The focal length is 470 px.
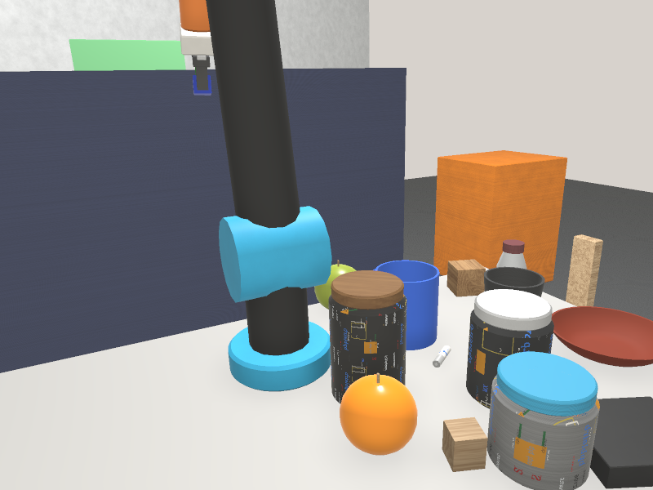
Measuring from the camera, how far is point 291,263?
0.541 meters

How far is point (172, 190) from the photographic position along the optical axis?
0.960 meters

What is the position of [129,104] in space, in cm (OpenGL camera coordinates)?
(-37.2, 26.4, -88.6)

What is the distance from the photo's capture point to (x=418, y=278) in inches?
27.71

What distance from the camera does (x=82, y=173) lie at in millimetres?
884

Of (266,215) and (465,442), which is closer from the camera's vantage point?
(465,442)

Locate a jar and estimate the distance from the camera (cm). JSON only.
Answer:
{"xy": [504, 335], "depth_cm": 48.6}

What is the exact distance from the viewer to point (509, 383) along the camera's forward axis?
1.346 ft

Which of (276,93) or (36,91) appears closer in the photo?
(276,93)

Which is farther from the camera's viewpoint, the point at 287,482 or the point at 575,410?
the point at 287,482

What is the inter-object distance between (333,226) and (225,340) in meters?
0.505

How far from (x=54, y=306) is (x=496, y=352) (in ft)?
2.735

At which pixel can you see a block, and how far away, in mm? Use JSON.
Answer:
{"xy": [464, 444], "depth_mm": 431}

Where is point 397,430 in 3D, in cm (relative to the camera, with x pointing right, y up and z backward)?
(6.5, -17.1, -43.3)

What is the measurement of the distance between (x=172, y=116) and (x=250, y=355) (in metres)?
0.557

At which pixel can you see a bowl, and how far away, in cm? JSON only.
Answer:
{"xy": [606, 335], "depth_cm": 66.4}

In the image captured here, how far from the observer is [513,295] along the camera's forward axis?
53.4 centimetres

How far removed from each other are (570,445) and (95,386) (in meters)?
0.534

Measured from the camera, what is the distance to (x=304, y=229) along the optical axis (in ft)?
1.812

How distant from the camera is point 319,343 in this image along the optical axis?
608 millimetres
